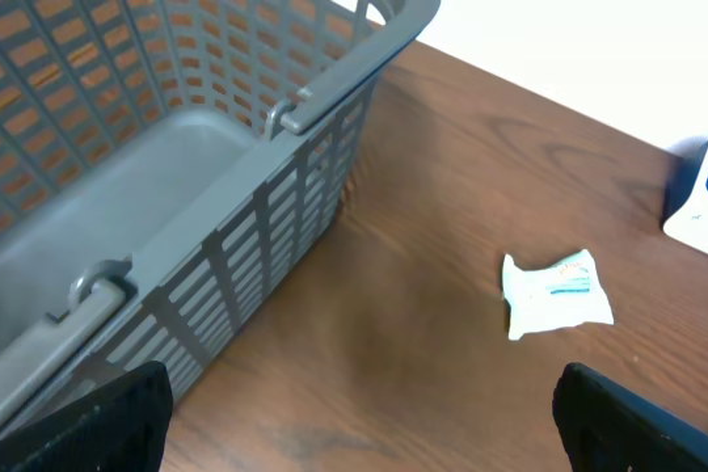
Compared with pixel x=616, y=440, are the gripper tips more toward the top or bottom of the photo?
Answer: top
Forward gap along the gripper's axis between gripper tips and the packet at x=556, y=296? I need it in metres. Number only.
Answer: 0.292
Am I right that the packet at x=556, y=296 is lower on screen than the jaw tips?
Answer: no
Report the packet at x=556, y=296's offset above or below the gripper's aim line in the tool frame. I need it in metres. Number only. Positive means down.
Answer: 0.173
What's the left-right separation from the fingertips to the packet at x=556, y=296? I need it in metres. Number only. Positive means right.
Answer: 0.201
